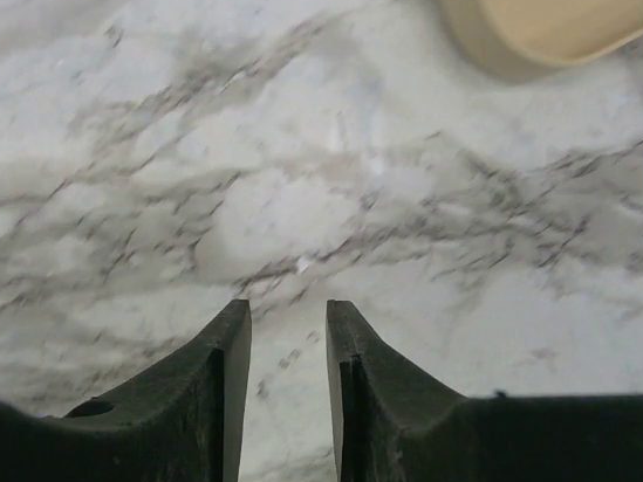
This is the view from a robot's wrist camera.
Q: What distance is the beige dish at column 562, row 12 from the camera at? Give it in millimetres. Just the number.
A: 246
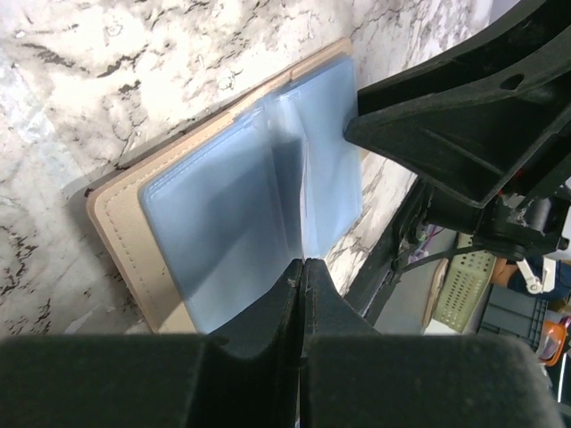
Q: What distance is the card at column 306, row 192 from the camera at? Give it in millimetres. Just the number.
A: 187
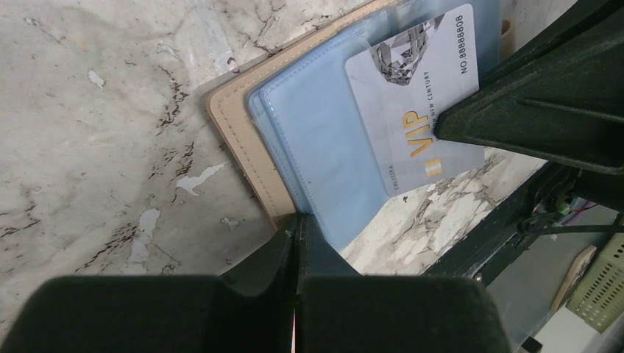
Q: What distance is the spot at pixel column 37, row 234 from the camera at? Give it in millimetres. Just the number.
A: 96
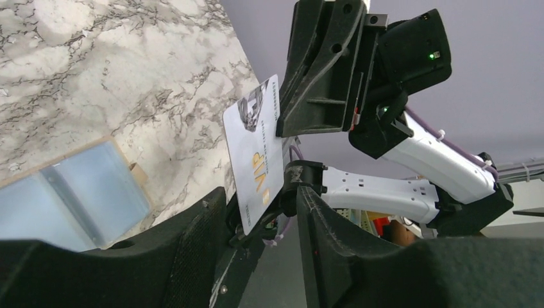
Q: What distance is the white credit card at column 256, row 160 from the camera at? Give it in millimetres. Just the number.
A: 162
